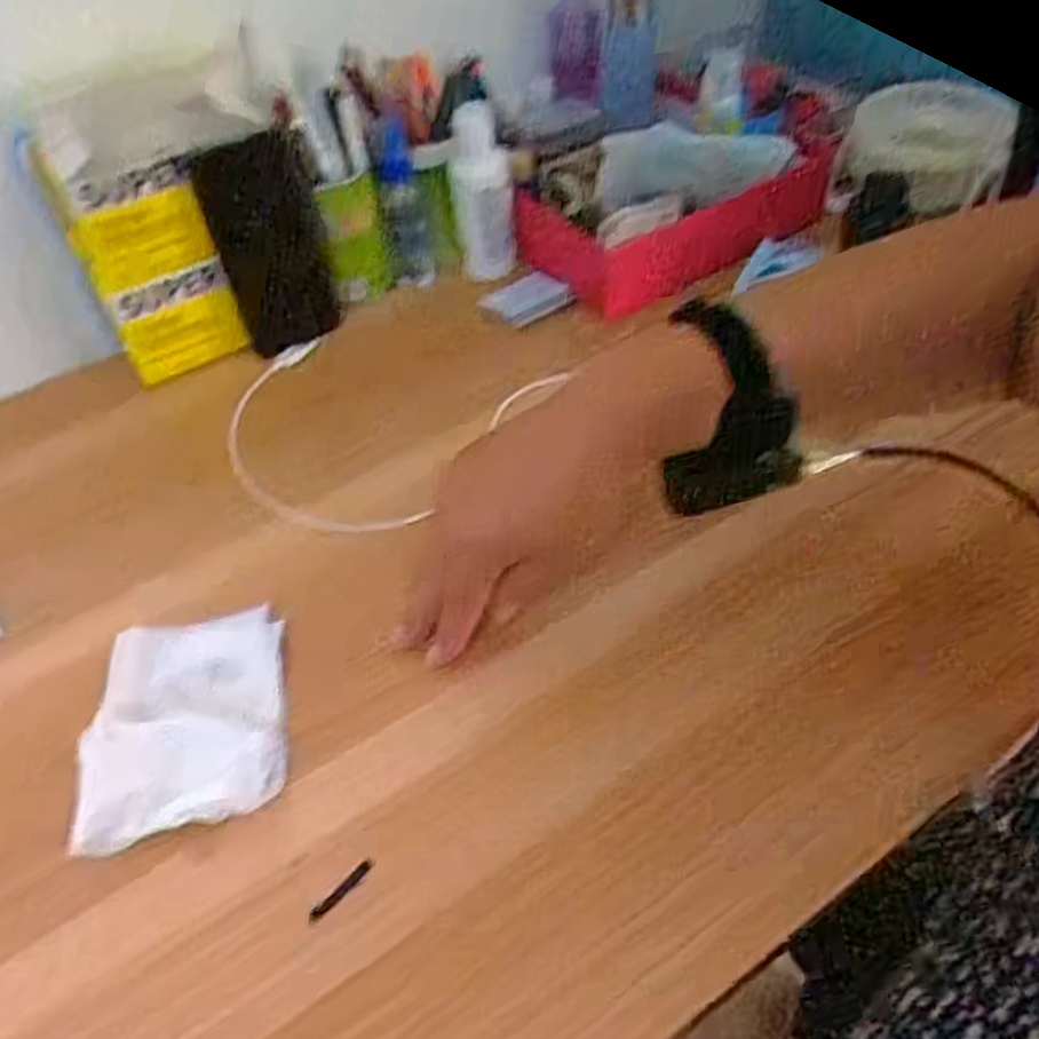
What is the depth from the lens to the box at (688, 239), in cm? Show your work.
Edges: (518, 251), (822, 208)
True span parallel to the image plane ≈ 23.8 cm
Apparent span = √((822 - 518)² + (251 - 208)²) = 307 px
Focal length ≈ 890 px
Distance = focal length · true span / apparent span = 890 · 23.8 / 307 = 69.0 cm
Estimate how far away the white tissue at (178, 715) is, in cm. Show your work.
Edges: (134, 627), (134, 845)
True span parallel to the image plane ≈ 11.0 cm
Apparent span = 845 - 627 = 218 px
Distance = focal length · true span / apparent span = 890 · 11.0 / 218 = 44.9 cm
